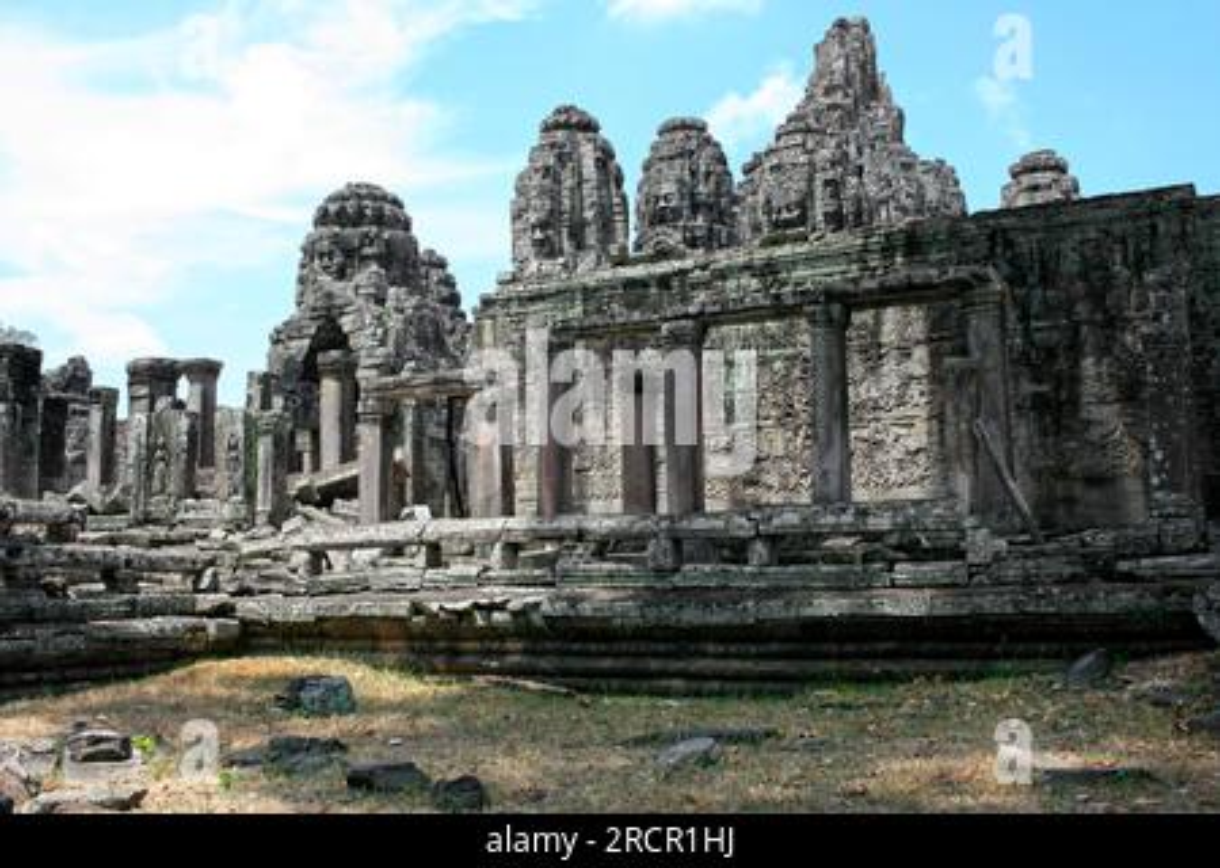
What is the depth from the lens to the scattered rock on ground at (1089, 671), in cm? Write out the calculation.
Opposite edges: (1065, 672), (1113, 665)
Real size across the line of sight: about 36.1 cm
Apparent size = sqrt((1113 - 1065)^2 + (672 - 665)^2) = 49 px
Focal length: about 1280 px
Distance from the camera = focal length * real size / apparent size = 1280 * 36.1 / 49 = 943.0 cm
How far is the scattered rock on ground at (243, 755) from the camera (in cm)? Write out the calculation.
Opposite edges: (224, 762), (266, 752)
Real size across the line of sight: about 27.4 cm
Apparent size = sqrt((266 - 224)^2 + (762 - 752)^2) = 43 px
Distance from the camera = focal length * real size / apparent size = 1280 * 27.4 / 43 = 815.6 cm
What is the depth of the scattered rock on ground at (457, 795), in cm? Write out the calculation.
Opposite edges: (432, 794), (488, 793)
Real size across the line of sight: about 29.1 cm
Apparent size = sqrt((488 - 432)^2 + (794 - 793)^2) = 56 px
Distance from the camera = focal length * real size / apparent size = 1280 * 29.1 / 56 = 665.1 cm
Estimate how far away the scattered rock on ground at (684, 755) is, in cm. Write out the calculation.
Opposite edges: (656, 760), (719, 744)
Real size across the line of sight: about 38.6 cm
Apparent size = sqrt((719 - 656)^2 + (760 - 744)^2) = 65 px
Distance from the camera = focal length * real size / apparent size = 1280 * 38.6 / 65 = 760.1 cm
